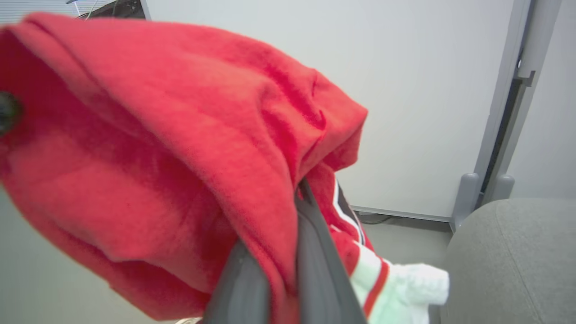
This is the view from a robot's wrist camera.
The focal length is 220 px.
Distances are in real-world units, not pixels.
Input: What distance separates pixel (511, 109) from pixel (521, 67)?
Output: 3.7 inches
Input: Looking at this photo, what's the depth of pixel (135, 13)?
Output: 32.4 inches
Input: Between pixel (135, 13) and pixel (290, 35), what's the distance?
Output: 26.6 inches
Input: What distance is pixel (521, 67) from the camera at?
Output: 17.6 inches
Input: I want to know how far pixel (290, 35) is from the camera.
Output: 23.1 inches
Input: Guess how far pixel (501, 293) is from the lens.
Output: 9.7 inches
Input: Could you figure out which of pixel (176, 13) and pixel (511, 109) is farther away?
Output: pixel (176, 13)
